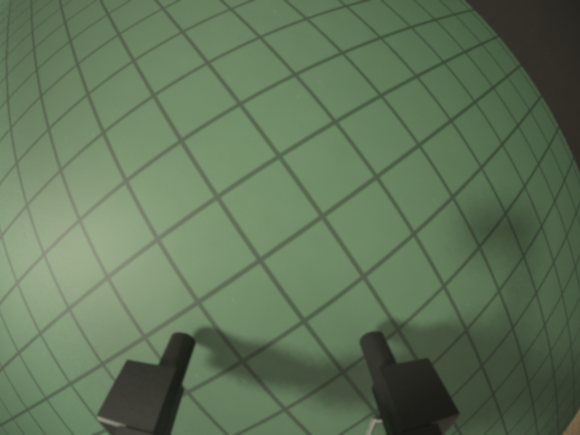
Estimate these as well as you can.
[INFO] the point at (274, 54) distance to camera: 14.3 centimeters
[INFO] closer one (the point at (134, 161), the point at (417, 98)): the point at (134, 161)
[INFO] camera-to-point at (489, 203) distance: 14.6 centimeters
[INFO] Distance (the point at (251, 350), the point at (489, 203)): 17.1 centimeters
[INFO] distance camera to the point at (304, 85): 14.2 centimeters
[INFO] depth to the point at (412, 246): 13.7 centimeters
